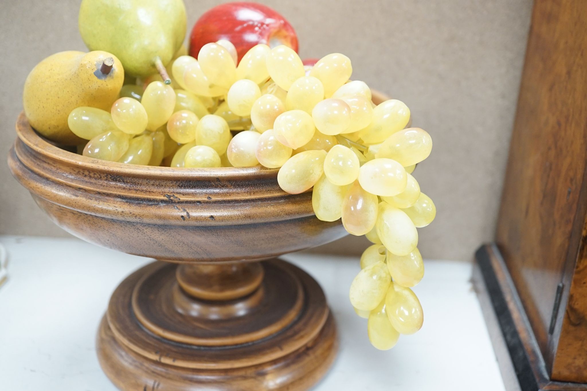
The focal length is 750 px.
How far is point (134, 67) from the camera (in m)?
0.486
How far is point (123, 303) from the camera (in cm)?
53.6
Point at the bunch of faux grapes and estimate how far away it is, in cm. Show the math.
Position in the image: (295, 143)
Edge pixels: (128, 85), (424, 225)
Size in pixels = sqrt((424 - 128)**2 + (225 - 85)**2) = 327 px
Real size ~ 18.8 cm
Distance = focal length * real size / size in pixels = 750 * 18.8 / 327 = 43.1 cm
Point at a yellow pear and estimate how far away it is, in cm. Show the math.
Position in the image: (69, 90)
Edge pixels: (28, 118), (117, 58)
Size in pixels = sqrt((117 - 28)**2 + (118 - 58)**2) = 107 px
Real size ~ 6.7 cm
Distance = focal length * real size / size in pixels = 750 * 6.7 / 107 = 47.0 cm
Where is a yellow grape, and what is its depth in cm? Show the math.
Position in the image: (407, 146)
Edge pixels: (377, 152), (431, 142)
Size in pixels = sqrt((431 - 377)**2 + (152 - 142)**2) = 55 px
Real size ~ 3.0 cm
Distance = focal length * real size / size in pixels = 750 * 3.0 / 55 = 40.9 cm
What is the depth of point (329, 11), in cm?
60.5
